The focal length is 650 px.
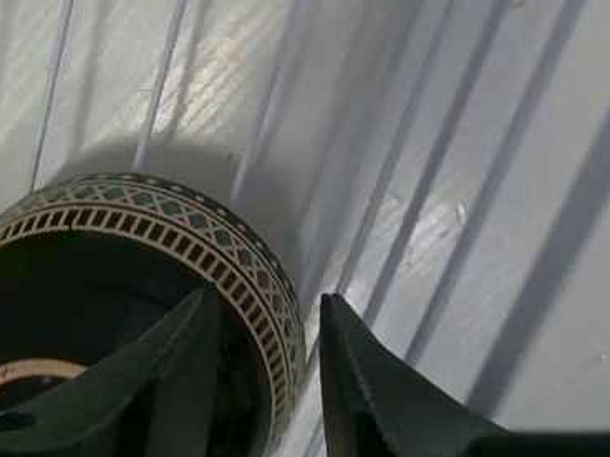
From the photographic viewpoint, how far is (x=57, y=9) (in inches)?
8.00

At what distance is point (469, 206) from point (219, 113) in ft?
0.296

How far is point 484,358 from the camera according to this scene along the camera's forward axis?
242 millimetres

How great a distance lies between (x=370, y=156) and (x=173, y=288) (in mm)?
86

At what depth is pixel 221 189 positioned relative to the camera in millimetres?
222

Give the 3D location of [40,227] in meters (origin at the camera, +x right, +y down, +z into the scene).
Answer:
(-0.069, 0.000, 0.167)

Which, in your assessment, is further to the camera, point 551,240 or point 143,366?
point 551,240

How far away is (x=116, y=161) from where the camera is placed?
0.219m

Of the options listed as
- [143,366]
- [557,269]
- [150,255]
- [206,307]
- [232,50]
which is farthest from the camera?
[557,269]

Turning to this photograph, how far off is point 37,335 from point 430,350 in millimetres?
141

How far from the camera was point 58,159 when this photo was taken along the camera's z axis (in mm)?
219

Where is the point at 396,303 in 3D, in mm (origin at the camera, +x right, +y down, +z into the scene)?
(33, 27, 235)

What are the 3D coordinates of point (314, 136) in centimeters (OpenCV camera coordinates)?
(0.3, -3.0, 21.5)

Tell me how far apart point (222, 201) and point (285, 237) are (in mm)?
25

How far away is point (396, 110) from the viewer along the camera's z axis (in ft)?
0.697

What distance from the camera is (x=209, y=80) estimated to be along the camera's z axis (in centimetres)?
21.0

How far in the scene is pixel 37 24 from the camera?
0.205 metres

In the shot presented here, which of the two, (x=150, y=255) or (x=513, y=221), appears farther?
(x=513, y=221)

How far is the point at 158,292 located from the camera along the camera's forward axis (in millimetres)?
164

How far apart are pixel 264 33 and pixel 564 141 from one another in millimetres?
104

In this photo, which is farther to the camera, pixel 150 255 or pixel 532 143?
pixel 532 143

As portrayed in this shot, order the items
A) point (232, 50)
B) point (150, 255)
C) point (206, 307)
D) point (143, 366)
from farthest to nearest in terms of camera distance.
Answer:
point (232, 50) → point (150, 255) → point (206, 307) → point (143, 366)

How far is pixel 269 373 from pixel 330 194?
0.069m
